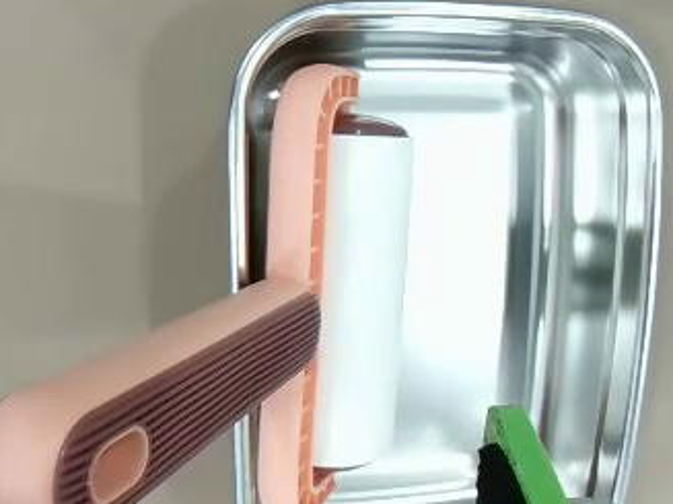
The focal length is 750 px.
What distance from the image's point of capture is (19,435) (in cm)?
9.7

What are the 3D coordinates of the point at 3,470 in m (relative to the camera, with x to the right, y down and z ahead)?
(-0.046, 0.031, 0.096)

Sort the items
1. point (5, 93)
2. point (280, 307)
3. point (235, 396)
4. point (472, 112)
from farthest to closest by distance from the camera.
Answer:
point (472, 112) > point (5, 93) > point (280, 307) > point (235, 396)

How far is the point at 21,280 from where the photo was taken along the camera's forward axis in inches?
9.34

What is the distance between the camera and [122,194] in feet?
0.783

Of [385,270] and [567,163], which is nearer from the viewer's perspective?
[385,270]

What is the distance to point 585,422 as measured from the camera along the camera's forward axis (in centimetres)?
25.0

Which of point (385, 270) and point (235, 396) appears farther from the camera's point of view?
point (385, 270)

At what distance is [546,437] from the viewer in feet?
0.890

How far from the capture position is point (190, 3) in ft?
0.761

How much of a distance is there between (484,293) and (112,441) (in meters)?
0.183

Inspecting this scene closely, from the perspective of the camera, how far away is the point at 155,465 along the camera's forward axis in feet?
0.399

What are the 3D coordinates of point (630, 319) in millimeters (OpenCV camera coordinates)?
(94, 22, 225)

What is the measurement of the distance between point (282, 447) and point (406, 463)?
0.086 meters

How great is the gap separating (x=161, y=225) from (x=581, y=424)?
0.162m

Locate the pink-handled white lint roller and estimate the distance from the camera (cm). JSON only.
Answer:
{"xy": [282, 336], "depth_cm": 17.7}

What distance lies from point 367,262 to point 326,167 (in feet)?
0.098

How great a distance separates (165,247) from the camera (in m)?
0.245
